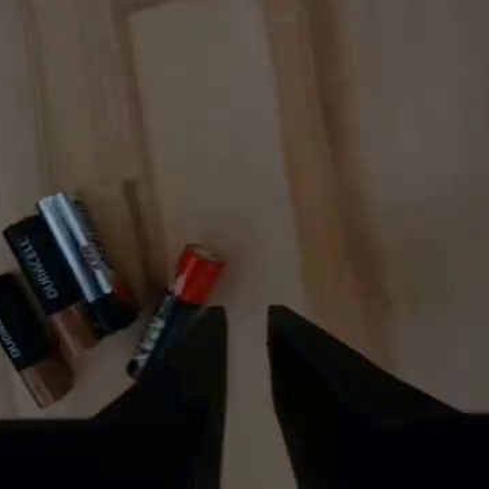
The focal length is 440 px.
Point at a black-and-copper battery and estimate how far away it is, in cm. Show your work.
Pixel: (0, 299)
Edge pixels: (5, 350), (42, 328)
Size in pixels = sqrt((42 - 5)**2 + (350 - 328)**2) = 43 px
True size ~ 1.4 cm
Depth = focal length * true size / size in pixels = 440 * 1.4 / 43 = 14.3 cm
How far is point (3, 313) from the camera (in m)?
0.147
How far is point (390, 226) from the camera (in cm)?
13.3
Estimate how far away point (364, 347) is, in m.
0.141
